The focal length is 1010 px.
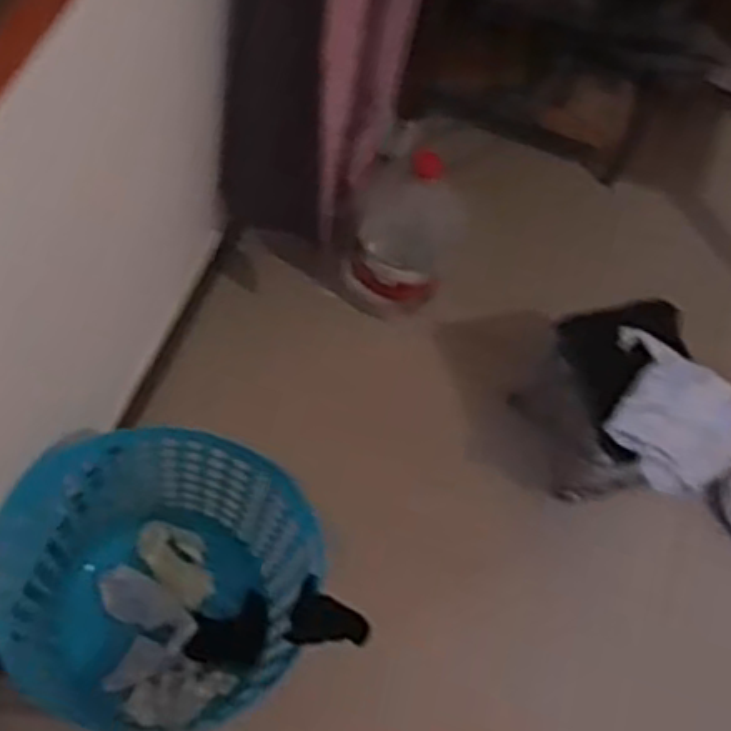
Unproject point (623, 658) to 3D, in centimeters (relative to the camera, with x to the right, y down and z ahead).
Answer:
(40.7, 46.3, 175.4)

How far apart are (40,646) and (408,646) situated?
71.0 cm

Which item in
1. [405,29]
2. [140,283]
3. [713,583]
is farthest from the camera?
[713,583]

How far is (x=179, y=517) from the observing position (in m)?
1.524

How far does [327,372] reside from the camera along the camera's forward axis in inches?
74.68

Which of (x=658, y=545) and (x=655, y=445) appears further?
(x=658, y=545)

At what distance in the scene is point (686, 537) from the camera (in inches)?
67.66

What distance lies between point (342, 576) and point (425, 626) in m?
0.168

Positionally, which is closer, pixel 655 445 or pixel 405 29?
pixel 405 29

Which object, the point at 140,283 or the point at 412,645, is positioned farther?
the point at 412,645

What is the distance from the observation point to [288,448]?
190.3cm

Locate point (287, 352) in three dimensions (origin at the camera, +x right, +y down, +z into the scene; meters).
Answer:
(-0.149, -0.026, 1.890)

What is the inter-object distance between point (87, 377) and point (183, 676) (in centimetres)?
42.8

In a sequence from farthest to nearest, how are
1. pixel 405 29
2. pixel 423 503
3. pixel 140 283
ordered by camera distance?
1. pixel 423 503
2. pixel 140 283
3. pixel 405 29

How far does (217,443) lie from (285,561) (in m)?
0.210

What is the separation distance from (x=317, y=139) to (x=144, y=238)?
0.953 feet

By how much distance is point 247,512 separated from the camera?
145.2 cm

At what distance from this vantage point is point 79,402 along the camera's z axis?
1.388 m

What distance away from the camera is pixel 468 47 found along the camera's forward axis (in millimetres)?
1612

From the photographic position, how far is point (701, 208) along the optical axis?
206.2cm

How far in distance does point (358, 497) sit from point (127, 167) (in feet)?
2.751

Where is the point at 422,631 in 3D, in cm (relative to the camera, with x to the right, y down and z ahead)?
(9.4, 46.7, 189.2)

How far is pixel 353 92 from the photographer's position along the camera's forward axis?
1232mm
